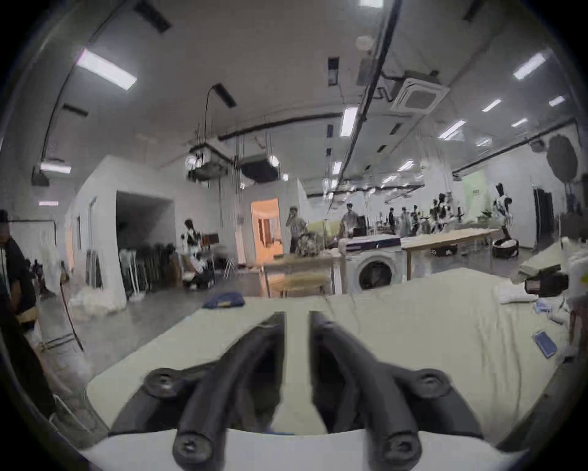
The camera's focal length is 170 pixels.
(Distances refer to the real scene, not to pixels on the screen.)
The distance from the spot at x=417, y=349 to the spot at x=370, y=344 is 0.196 metres.
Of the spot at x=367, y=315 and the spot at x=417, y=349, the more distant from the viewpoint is the spot at x=367, y=315.
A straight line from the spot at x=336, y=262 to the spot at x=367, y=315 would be 0.830 metres long.
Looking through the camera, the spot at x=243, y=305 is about 1.023 metres away.
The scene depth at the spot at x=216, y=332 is 0.654 metres.
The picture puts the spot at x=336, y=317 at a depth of 0.865 metres.
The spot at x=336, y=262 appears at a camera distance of 1.656 metres.
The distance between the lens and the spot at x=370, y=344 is 0.571 metres.
